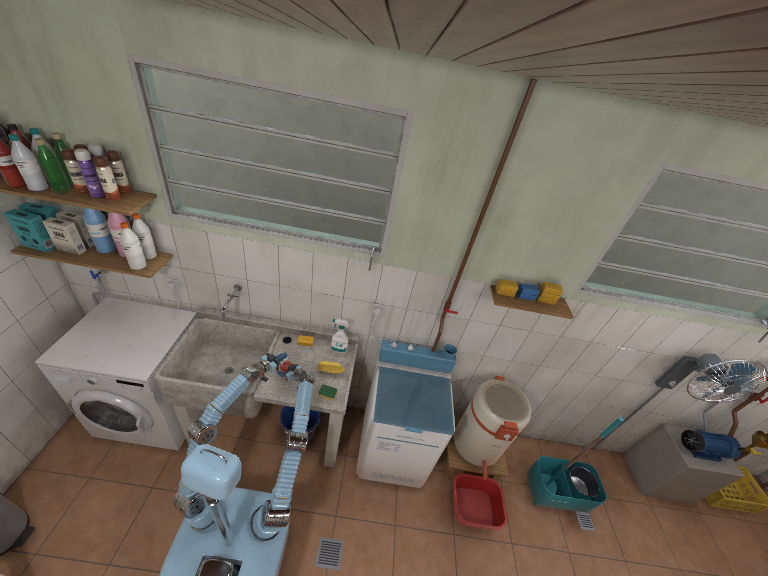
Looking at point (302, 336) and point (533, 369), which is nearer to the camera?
point (302, 336)

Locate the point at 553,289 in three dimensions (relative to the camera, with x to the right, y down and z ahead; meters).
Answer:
(0.918, 0.008, 1.861)

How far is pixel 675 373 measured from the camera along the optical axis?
2243mm

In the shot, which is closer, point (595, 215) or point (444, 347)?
point (595, 215)

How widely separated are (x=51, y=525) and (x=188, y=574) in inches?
45.13

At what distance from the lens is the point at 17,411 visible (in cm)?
206.7

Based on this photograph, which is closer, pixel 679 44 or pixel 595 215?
pixel 679 44

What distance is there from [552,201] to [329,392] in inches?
60.70

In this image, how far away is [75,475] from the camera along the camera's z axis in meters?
2.206

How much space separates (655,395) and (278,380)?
8.489ft

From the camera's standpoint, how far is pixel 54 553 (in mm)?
1911

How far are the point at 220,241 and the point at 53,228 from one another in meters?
0.819

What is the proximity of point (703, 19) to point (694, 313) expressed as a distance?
7.497 ft

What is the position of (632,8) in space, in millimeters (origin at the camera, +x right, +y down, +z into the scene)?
(224, -252, 310)

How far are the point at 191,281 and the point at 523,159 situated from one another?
2.003m

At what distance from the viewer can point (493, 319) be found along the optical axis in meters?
2.142

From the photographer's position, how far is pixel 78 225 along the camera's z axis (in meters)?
1.857

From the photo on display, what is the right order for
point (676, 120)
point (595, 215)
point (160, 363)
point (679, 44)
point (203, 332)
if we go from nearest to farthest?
1. point (679, 44)
2. point (676, 120)
3. point (595, 215)
4. point (160, 363)
5. point (203, 332)

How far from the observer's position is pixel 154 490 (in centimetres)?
221.3

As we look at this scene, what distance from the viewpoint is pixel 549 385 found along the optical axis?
2496 mm

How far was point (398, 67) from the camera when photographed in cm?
135.5

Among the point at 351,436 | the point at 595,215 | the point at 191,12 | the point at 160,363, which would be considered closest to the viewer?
the point at 191,12

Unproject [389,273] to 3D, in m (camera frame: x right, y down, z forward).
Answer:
(0.032, -0.084, 1.987)
